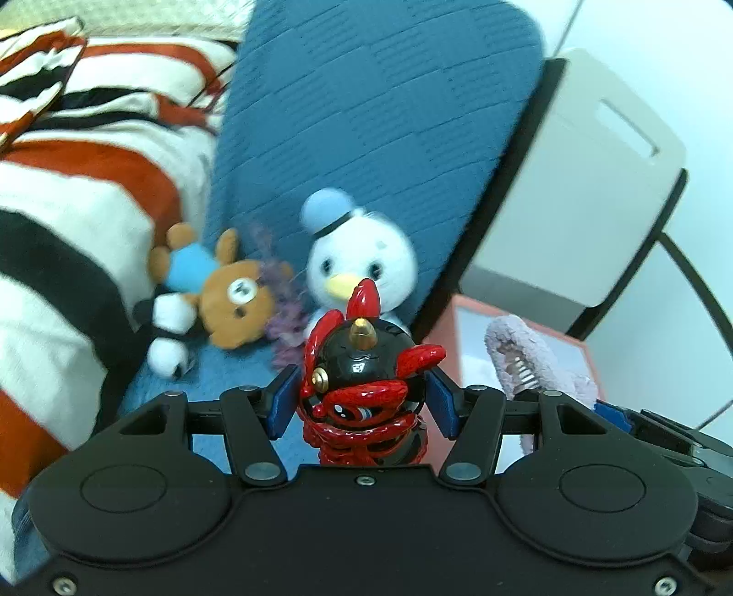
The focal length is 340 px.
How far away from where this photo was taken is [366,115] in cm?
38.2

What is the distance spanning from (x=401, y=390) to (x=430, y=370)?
0.015 meters

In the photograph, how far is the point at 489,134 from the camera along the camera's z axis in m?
0.373

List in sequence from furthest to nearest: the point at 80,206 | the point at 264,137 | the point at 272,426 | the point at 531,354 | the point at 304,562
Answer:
the point at 264,137 → the point at 80,206 → the point at 531,354 → the point at 272,426 → the point at 304,562

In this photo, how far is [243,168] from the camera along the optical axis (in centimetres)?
42.4

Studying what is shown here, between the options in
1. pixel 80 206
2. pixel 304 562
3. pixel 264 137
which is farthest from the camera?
pixel 264 137

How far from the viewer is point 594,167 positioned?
14.52 inches

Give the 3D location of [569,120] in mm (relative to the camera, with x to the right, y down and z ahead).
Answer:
(255, -220, 337)

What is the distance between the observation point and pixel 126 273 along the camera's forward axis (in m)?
0.344

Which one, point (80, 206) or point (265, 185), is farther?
point (265, 185)

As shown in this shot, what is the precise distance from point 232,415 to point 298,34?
42.6cm

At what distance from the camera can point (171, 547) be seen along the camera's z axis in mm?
37

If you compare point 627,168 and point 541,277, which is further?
point 541,277

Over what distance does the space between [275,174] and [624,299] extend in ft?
2.233

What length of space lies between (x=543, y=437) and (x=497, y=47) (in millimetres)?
416

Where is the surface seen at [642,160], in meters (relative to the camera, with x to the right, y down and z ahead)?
(0.395, -0.192, 0.344)

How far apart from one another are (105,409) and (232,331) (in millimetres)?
198

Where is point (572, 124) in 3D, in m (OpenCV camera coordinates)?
(0.261, -0.217, 0.340)

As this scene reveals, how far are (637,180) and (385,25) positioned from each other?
1.326ft

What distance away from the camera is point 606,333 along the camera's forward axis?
589 millimetres

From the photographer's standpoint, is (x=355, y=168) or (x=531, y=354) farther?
(x=355, y=168)

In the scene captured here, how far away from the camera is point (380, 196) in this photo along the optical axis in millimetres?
437

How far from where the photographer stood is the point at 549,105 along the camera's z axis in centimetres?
32.9
